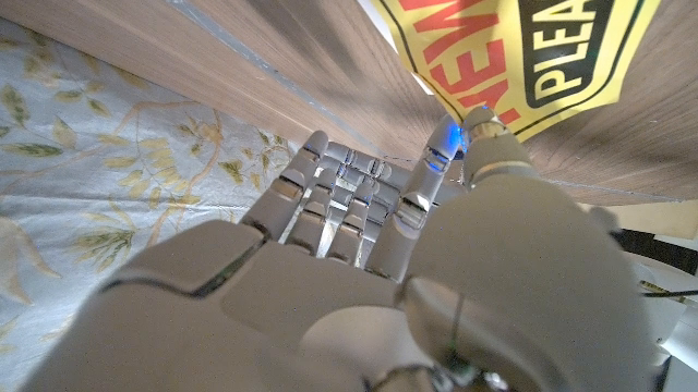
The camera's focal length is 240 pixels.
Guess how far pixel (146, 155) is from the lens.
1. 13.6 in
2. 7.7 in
1.

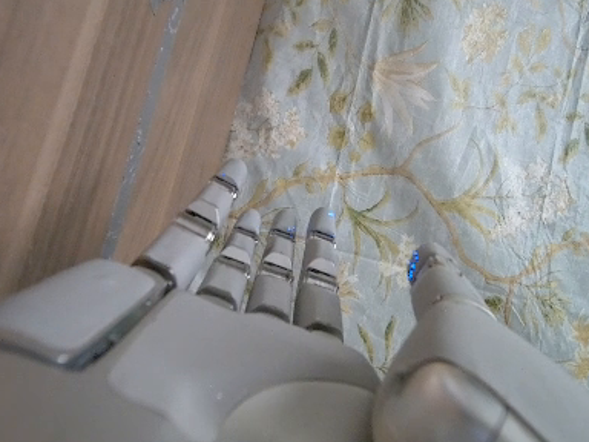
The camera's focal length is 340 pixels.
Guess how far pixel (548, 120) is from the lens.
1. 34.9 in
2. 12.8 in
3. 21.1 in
3.

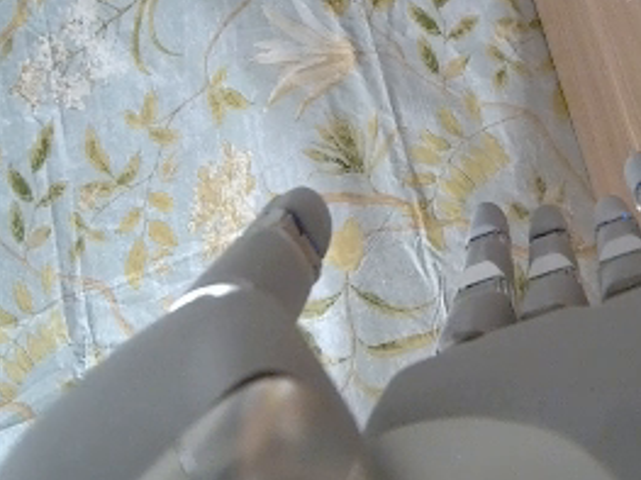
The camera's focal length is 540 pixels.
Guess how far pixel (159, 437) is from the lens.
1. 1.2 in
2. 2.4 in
2.

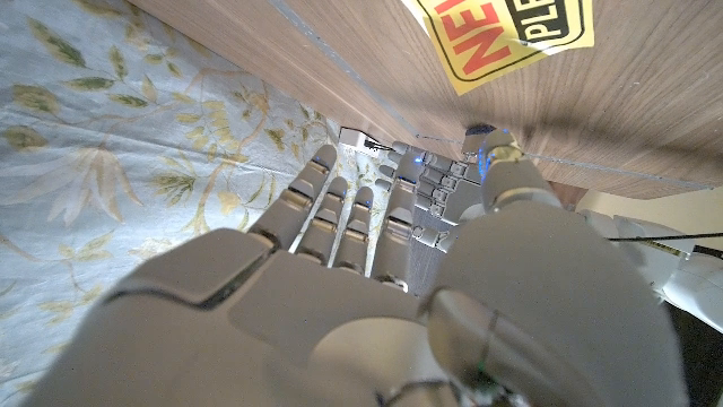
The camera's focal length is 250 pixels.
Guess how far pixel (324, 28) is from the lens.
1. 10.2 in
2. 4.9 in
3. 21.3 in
1.

